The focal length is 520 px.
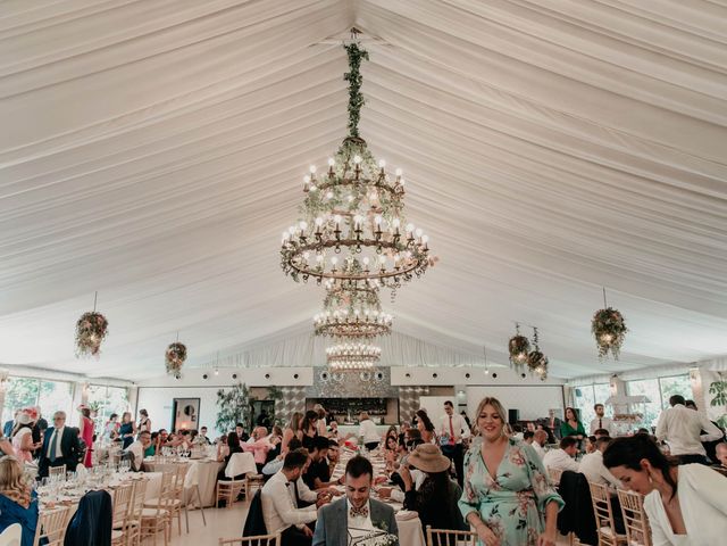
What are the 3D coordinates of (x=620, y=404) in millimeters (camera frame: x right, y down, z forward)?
(7197, 3670, 14531)

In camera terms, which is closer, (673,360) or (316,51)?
(316,51)

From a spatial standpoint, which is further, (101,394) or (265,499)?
(101,394)

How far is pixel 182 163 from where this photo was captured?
5.91m

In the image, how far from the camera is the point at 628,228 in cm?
634

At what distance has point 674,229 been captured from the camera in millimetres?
5980

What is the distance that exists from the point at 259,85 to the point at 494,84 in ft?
7.60

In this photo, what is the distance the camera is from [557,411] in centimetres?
2105

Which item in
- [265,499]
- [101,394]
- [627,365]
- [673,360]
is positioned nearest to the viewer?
[265,499]

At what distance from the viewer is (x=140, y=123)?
4.88 meters

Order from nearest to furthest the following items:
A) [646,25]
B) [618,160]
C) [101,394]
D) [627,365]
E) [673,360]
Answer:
[646,25]
[618,160]
[673,360]
[627,365]
[101,394]

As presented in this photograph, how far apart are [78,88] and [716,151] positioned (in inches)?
205

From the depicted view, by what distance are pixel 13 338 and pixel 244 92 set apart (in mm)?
9139

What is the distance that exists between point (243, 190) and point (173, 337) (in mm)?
9489

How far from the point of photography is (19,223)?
5684 millimetres

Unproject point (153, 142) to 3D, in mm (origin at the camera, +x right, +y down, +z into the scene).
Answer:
(-2142, -1329, 5309)

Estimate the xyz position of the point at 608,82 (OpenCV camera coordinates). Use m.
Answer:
(1.94, -1.51, 4.12)

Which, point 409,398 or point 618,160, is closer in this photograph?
point 618,160

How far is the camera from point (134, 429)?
13.4 metres

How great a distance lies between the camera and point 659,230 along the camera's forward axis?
6.15 meters

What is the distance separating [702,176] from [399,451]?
571 cm

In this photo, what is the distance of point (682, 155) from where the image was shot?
15.0ft

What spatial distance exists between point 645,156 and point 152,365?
58.2 feet
